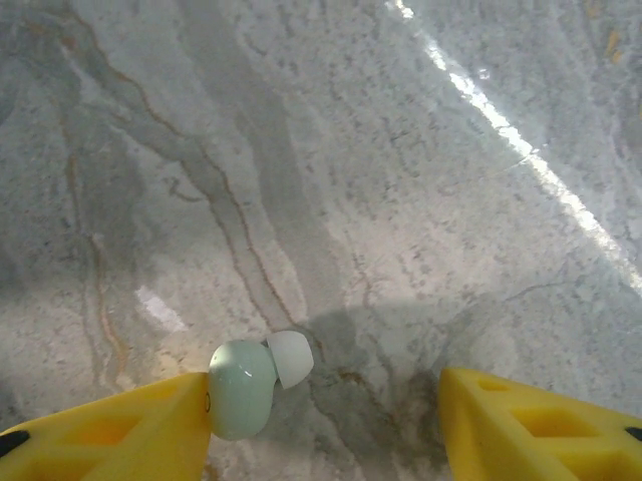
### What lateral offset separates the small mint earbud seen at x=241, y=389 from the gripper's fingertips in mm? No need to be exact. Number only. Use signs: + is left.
+19

